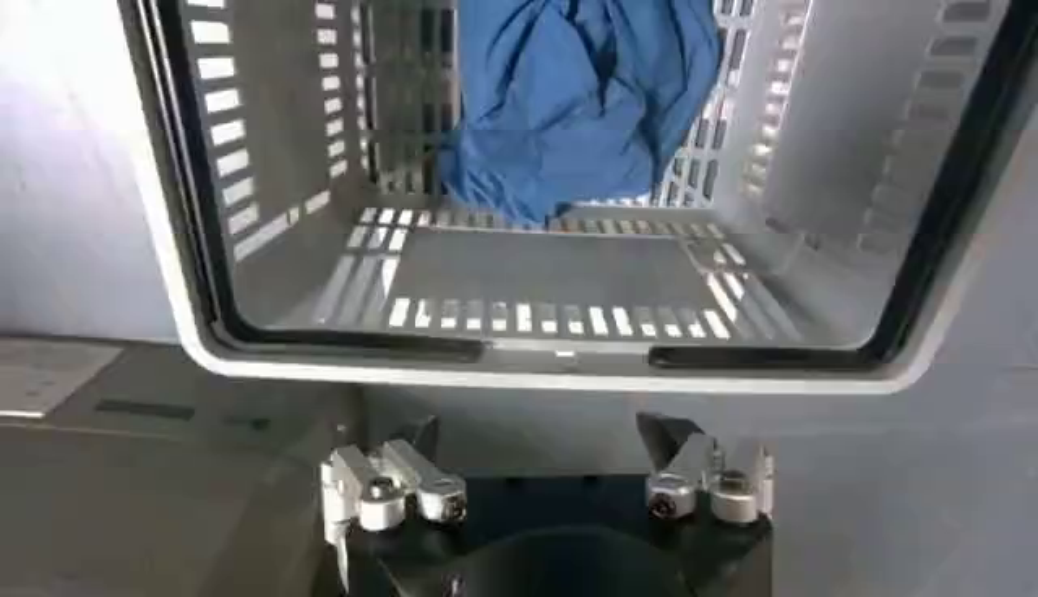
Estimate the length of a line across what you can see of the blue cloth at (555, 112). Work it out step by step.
True size: about 19.7 cm
Opposite edges: (464, 112), (698, 112)
Size in pixels = 698 - 464 = 234 px
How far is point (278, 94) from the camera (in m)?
0.358
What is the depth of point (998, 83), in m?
0.273
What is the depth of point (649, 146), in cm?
44.6
